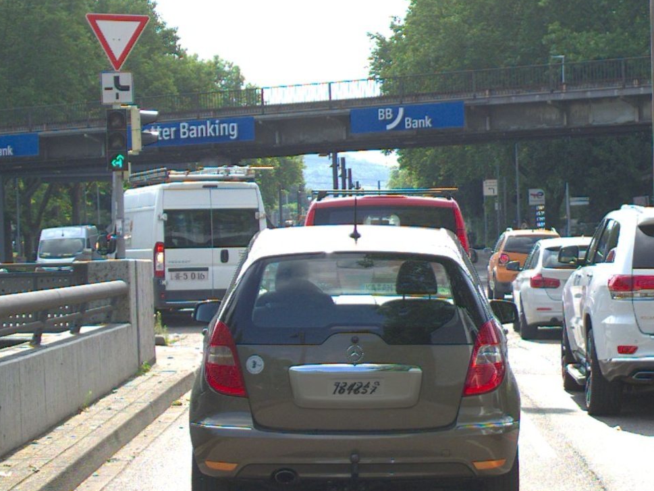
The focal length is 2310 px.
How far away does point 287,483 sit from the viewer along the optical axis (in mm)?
12482

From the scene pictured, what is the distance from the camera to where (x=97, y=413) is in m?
17.9

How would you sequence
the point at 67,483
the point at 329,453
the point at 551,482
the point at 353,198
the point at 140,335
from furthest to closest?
1. the point at 353,198
2. the point at 140,335
3. the point at 551,482
4. the point at 67,483
5. the point at 329,453

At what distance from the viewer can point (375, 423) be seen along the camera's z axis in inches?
479

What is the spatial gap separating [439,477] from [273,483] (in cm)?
96

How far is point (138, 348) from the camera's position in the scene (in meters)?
20.9

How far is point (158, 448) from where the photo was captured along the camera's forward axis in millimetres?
16469

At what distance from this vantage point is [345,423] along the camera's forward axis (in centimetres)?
1218

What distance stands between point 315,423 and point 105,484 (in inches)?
102

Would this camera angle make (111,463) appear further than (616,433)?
No

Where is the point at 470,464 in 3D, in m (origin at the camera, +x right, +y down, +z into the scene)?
(0.75, 1.15, 12.15)

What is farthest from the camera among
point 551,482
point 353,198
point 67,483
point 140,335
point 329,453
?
point 353,198

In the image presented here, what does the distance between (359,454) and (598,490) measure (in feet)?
7.92

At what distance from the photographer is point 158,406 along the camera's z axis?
18.5m

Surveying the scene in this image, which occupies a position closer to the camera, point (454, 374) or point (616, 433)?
point (454, 374)

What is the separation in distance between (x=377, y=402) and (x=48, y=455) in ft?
10.6

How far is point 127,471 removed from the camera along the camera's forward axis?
15.1m

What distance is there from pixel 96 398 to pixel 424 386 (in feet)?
21.0

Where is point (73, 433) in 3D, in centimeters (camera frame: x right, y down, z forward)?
(-177, 130, 1616)

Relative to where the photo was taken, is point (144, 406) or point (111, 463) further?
point (144, 406)

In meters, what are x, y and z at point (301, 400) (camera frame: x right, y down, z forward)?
(-0.14, 0.81, 12.21)

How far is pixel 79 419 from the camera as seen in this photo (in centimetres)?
1706

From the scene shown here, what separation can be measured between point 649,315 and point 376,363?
23.4 feet
